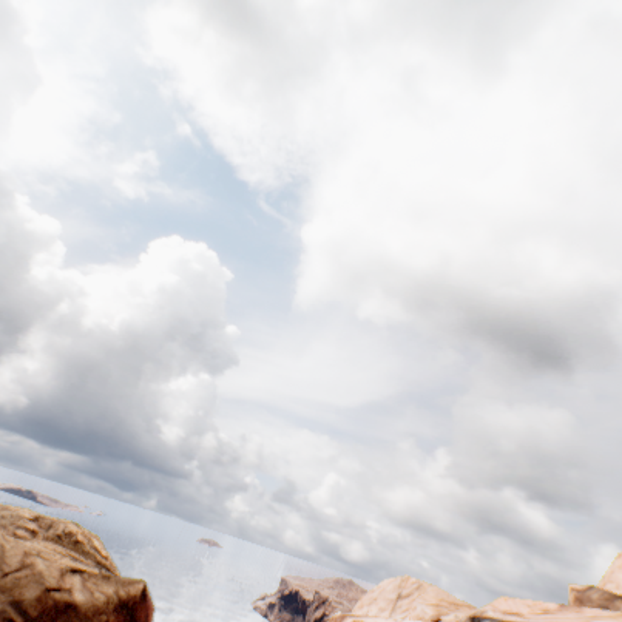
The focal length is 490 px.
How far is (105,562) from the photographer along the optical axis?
49.3ft

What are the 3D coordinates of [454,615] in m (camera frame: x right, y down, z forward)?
(14.51, 31.68, 54.07)

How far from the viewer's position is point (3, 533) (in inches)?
494

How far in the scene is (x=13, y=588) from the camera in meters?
10.2

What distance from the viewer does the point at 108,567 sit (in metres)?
14.9

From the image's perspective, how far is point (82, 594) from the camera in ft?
35.7

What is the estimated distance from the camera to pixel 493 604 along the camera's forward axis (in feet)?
85.5

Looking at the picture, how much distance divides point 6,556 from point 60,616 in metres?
2.29

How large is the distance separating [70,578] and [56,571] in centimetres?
37

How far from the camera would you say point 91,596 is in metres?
11.0

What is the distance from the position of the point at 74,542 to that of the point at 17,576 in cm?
455

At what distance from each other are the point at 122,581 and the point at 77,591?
1283mm

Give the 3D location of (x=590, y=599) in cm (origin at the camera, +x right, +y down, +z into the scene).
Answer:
(2224, 2328, 4275)

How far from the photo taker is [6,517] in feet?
47.8

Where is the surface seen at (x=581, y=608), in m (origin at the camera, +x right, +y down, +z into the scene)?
(12.74, 14.25, 25.34)

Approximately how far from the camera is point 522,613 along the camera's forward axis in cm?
2490
